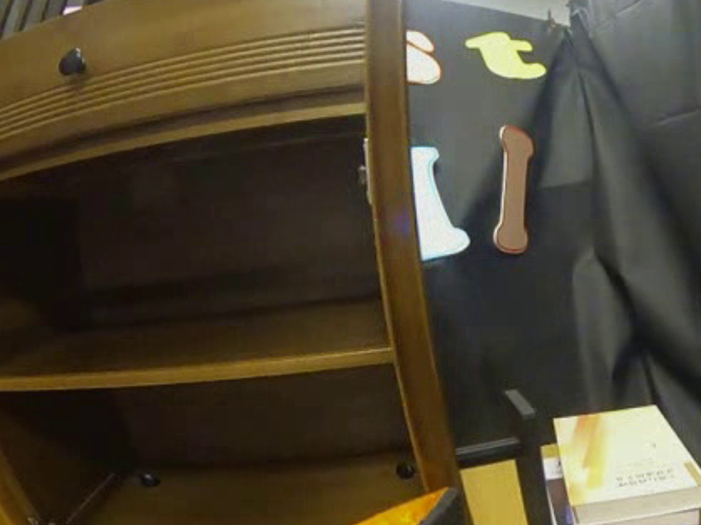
How far is the surface at [506, 66] located from the surface at [613, 519]?
It's about 121.2 centimetres.
how far away is the surface at [532, 154] from the camera in this shot
The camera is 116.0 centimetres from the surface at [532, 154].
Depth estimate for the surface at [556, 348], please.
110.1 centimetres.
So how far away from us is the surface at [653, 124] in this picture?
I'd say 100.4 centimetres.
When you look at this picture and think about how far things are from the camera, which would you say is nearer, the surface at [598, 325] or the surface at [567, 519]?
The surface at [567, 519], by the look of it.
Tell me if the surface at [613, 519] is beyond 20 centimetres from the camera.
Yes.
What's the z-distance of the surface at [506, 66] from the camera?
About 127.2 centimetres.
